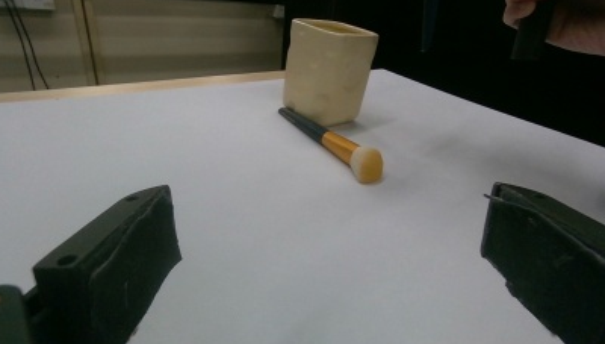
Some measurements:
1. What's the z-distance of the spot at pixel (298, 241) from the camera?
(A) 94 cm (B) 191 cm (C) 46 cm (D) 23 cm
D
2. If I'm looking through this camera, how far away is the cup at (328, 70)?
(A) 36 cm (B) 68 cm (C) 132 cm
A
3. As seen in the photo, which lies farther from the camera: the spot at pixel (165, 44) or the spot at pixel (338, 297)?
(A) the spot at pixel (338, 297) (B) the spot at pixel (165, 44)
B
